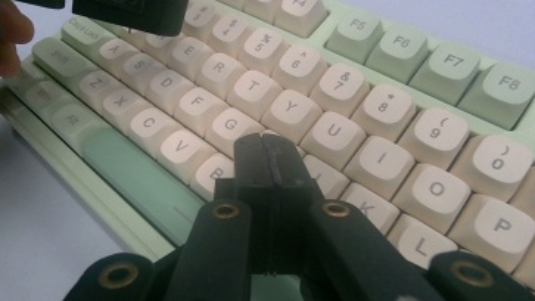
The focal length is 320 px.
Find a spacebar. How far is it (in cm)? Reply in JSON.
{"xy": [159, 196], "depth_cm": 11.5}
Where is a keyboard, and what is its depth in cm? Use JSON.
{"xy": [413, 117], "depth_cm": 11.5}
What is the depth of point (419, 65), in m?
0.121
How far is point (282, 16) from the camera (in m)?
0.143
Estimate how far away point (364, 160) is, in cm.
10.8
